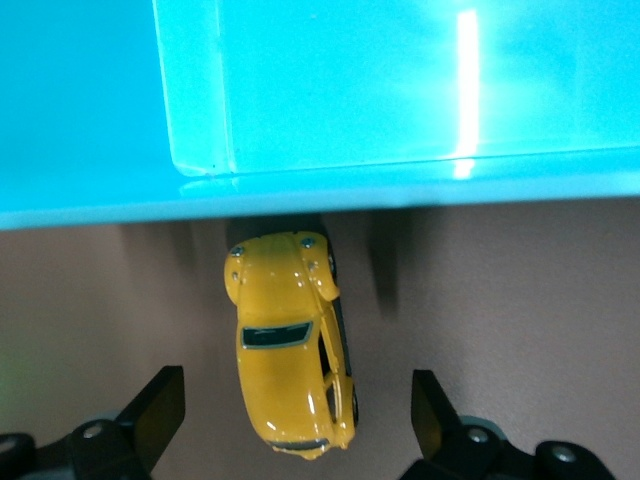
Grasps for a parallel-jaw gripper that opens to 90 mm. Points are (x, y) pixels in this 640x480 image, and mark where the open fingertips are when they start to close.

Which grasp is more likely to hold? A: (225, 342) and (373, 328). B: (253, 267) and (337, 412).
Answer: A

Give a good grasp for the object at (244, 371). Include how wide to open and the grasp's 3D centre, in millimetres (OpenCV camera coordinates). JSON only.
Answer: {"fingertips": [[234, 348], [364, 330]], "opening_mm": 63, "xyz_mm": [-12, 44, 179]}

